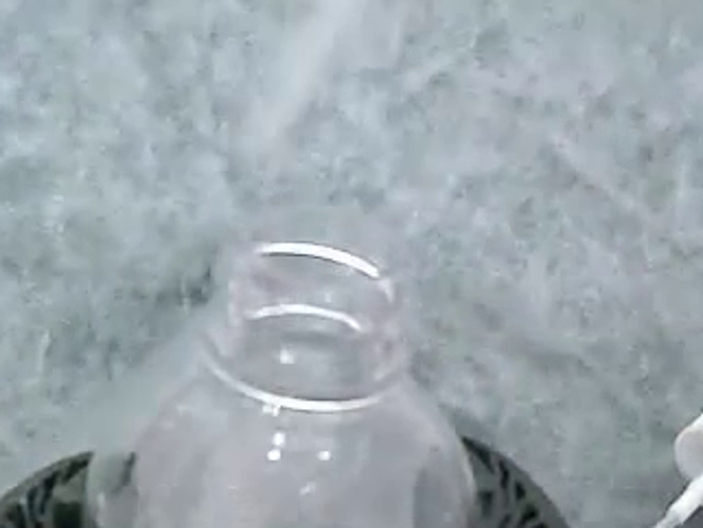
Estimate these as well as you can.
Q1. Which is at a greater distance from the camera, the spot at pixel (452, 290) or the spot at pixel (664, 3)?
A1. the spot at pixel (664, 3)

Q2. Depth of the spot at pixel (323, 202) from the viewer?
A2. 235mm

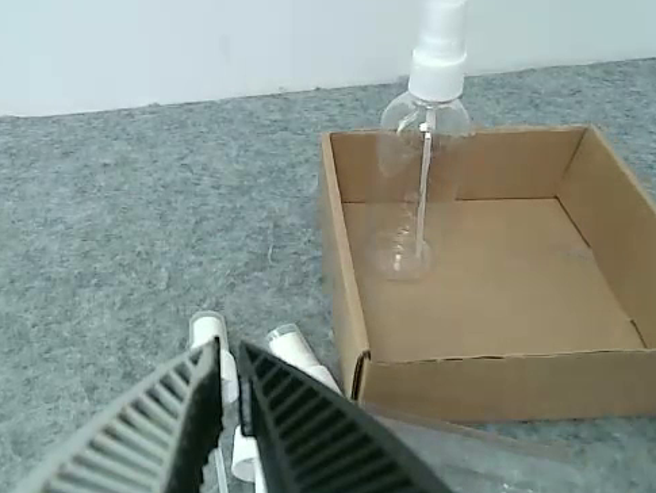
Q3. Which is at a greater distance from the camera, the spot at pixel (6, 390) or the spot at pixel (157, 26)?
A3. the spot at pixel (157, 26)

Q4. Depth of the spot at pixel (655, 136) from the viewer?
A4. 528mm

